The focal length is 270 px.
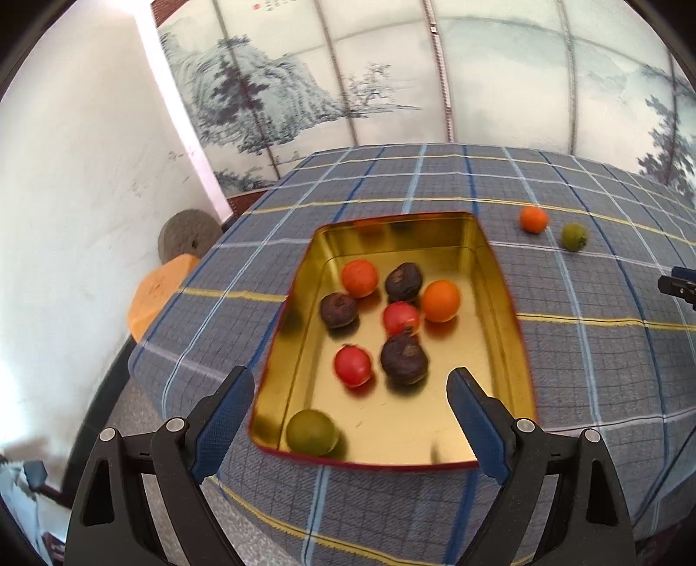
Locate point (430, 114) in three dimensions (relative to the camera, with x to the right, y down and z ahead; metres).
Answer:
(0.304, -0.673, 0.802)

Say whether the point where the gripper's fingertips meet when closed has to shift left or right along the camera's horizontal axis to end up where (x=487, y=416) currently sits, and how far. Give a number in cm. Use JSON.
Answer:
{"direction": "right", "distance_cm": 4.6}

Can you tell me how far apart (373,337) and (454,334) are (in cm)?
7.2

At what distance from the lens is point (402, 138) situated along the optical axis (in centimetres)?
96.4

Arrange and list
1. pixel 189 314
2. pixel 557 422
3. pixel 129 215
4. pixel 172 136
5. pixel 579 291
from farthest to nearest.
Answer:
pixel 172 136 > pixel 129 215 > pixel 189 314 > pixel 579 291 > pixel 557 422

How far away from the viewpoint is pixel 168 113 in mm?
1097

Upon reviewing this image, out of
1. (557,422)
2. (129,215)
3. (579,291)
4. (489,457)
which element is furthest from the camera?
(129,215)

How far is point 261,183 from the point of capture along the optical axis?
57.73 inches

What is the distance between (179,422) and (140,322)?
849 millimetres

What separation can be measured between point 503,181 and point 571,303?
0.28 metres

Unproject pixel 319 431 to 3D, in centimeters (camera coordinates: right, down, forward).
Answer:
(-1.9, 8.9, 15.7)

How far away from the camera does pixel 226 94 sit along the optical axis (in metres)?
1.03

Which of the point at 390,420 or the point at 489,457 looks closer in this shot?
the point at 489,457

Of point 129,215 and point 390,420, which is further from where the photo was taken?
point 129,215

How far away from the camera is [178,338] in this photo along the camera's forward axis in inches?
11.70

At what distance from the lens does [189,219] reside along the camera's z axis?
1385 millimetres

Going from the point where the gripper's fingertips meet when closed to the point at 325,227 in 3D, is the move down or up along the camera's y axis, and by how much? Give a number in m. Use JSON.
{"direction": "up", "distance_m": 0.109}

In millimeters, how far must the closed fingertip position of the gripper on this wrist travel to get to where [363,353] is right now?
69

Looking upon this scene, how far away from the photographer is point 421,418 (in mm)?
177

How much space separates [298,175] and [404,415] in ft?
1.94

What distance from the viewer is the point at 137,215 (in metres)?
1.12

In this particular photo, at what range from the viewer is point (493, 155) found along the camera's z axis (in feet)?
1.57

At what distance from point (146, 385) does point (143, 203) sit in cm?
142.9

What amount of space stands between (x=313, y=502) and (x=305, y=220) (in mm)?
382

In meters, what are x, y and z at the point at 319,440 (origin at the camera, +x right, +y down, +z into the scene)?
(-0.019, 0.094, 0.154)

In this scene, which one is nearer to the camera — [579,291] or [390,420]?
[390,420]

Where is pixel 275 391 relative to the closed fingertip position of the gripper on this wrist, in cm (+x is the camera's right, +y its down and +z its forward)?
(-5.5, 3.8, 5.7)
